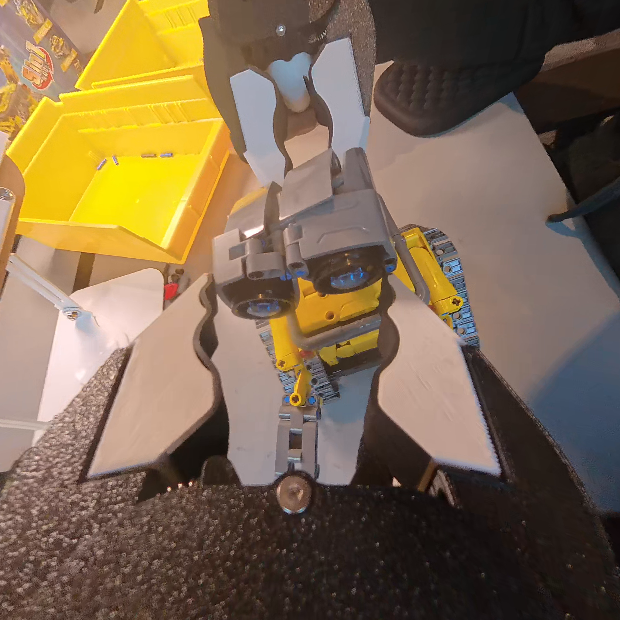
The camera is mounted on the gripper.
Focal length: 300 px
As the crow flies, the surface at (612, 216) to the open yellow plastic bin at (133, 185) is 58.4cm.
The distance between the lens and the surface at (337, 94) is 16.5cm.
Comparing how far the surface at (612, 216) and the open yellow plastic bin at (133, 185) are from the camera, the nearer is the surface at (612, 216).
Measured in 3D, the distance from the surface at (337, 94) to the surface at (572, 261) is 25.0cm.
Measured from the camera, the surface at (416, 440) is 6.6cm away.
